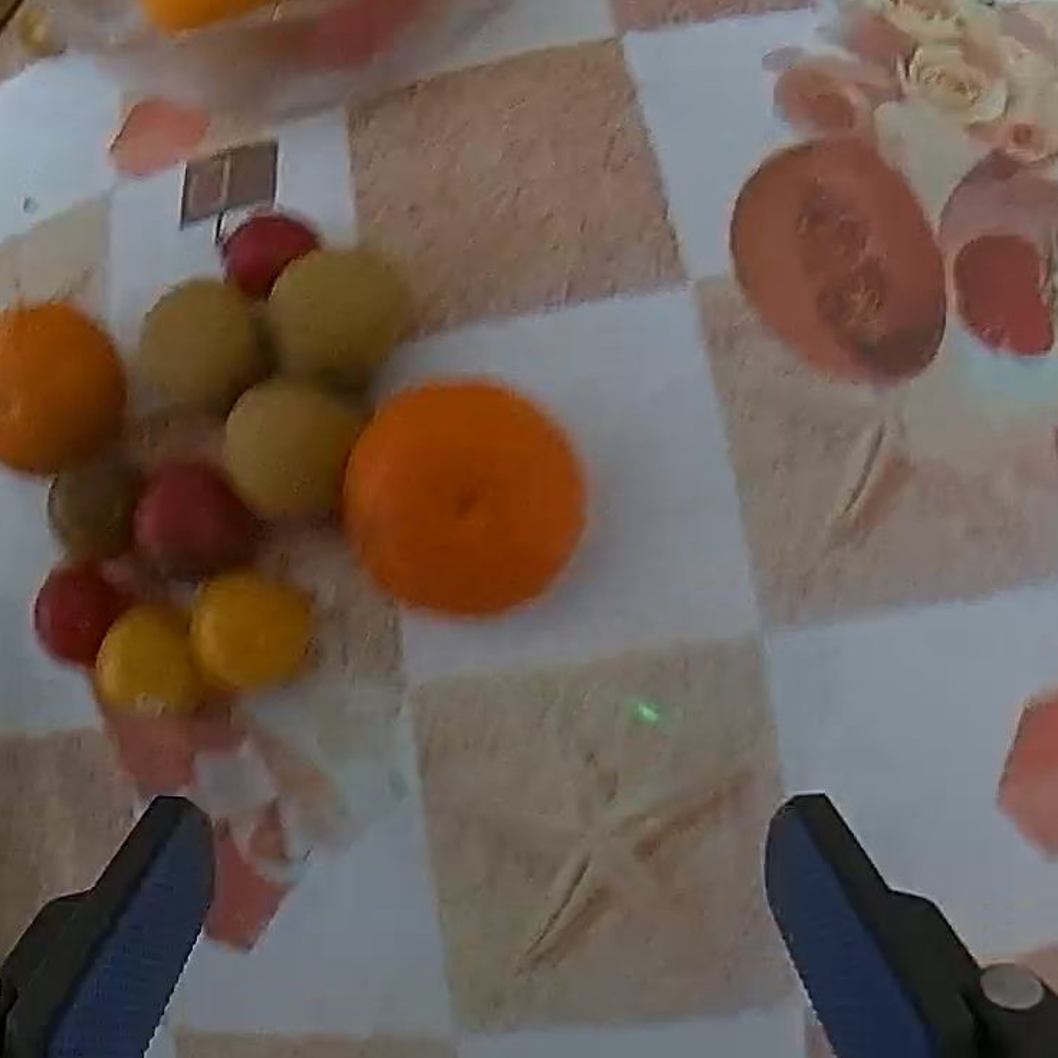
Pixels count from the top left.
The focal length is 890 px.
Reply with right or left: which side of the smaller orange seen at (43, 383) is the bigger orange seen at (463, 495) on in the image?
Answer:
Right
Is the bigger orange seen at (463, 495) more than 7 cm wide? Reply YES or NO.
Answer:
NO
